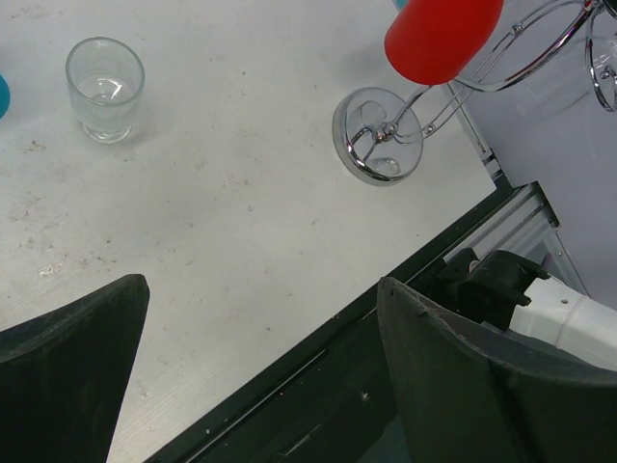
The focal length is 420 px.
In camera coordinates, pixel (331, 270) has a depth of 56.1 centimetres.
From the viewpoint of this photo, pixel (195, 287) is 47.8 centimetres away.
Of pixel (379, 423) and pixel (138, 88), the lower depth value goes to pixel (138, 88).
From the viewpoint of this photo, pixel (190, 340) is 46.6 centimetres away.
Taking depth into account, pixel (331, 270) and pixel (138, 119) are 30.7 centimetres apart.
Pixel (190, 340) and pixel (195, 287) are 5.9 centimetres apart.
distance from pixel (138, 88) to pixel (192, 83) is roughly 15.3 centimetres
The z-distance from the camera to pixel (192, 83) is 51.8 centimetres.
